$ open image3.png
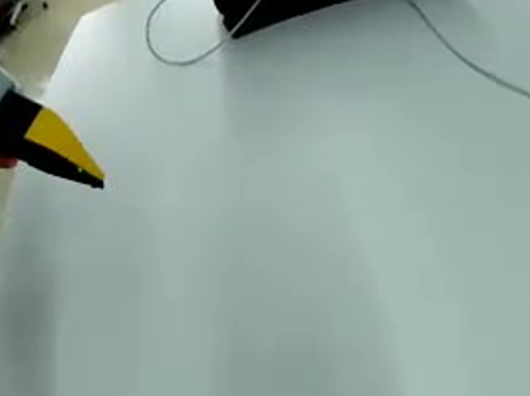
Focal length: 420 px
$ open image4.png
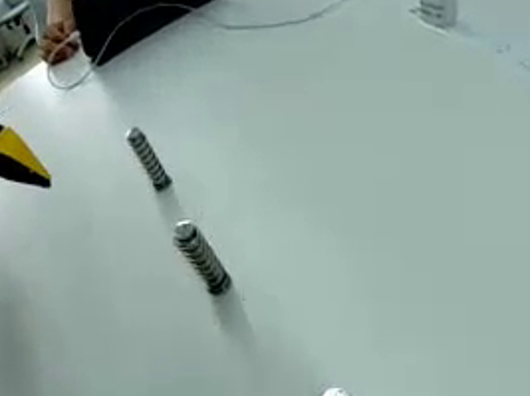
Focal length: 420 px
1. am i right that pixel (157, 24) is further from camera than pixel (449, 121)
Yes.
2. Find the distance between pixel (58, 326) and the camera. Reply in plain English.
27.2 centimetres from the camera.
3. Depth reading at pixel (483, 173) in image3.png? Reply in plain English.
I'd estimate 22.7 centimetres.
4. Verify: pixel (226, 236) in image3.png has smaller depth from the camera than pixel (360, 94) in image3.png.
Yes.
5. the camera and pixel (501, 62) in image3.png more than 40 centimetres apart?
No.
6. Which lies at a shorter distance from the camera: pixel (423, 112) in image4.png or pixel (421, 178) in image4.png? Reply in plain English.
The closer one is pixel (421, 178) in image4.png.
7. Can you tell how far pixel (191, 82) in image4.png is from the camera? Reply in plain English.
45.3 centimetres or so.
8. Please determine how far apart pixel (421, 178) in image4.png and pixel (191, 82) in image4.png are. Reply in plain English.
Straight line: 28.5 centimetres.
